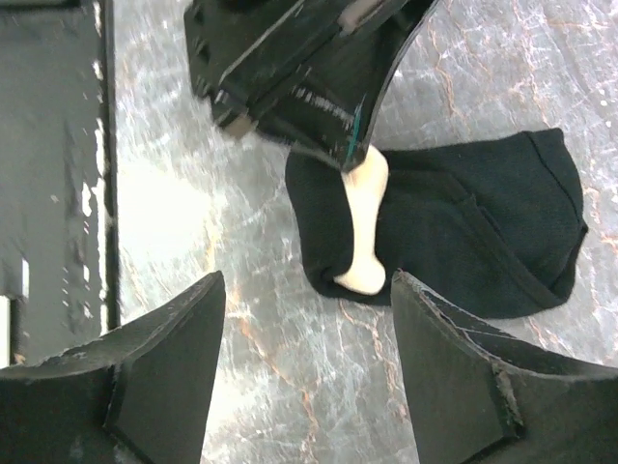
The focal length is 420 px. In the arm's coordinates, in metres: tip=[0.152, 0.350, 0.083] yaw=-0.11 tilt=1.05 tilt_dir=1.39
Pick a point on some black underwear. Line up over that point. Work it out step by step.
Black underwear: at (475, 223)
Going straight down, the gripper lands at: (292, 287)
Error right in the picture ≈ 0.089 m
Error up in the picture ≈ 0.031 m
Picture right, in the arm's axes = (cos(yaw), sin(yaw)) = (cos(-0.11), sin(-0.11)) = (0.994, -0.110)
Picture up, in the arm's axes = (-sin(yaw), cos(yaw)) = (0.110, 0.994)
Move = error right × picture right + error up × picture up = 0.089 × (0.994, -0.110) + 0.031 × (0.110, 0.994) = (0.092, 0.021) m
Target = tip + move = (0.152, 0.350) + (0.092, 0.021) = (0.244, 0.371) m
Distance to move = √(0.092² + 0.021²) = 0.094 m
Lined up already (within 0.02 m)? 0.094 ≥ 0.02, so no
